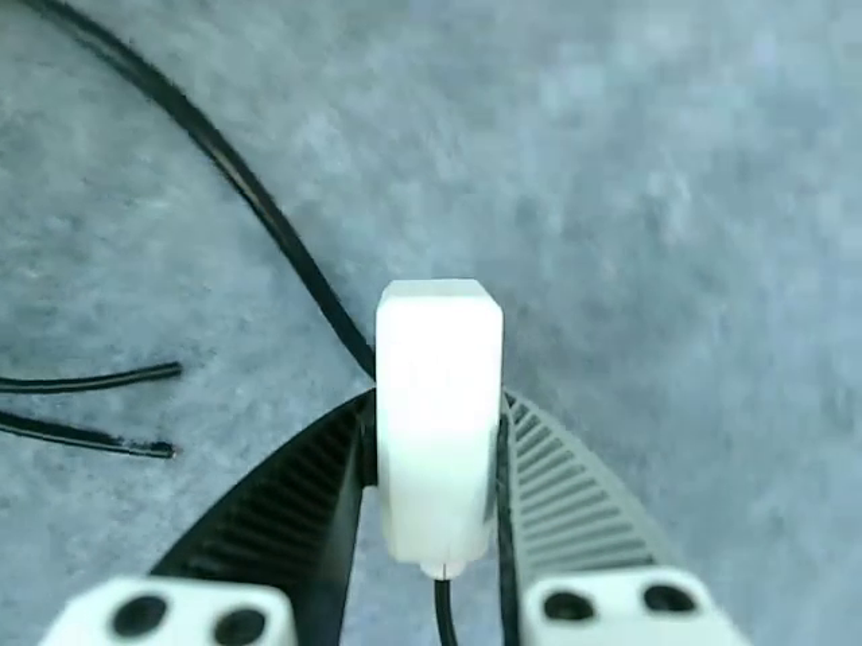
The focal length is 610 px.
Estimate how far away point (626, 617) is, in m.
0.070
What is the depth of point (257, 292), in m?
0.137
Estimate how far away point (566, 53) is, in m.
0.116
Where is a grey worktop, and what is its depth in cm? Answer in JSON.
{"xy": [674, 162], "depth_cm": 12.3}
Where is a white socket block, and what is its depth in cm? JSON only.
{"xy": [438, 365], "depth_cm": 10.2}
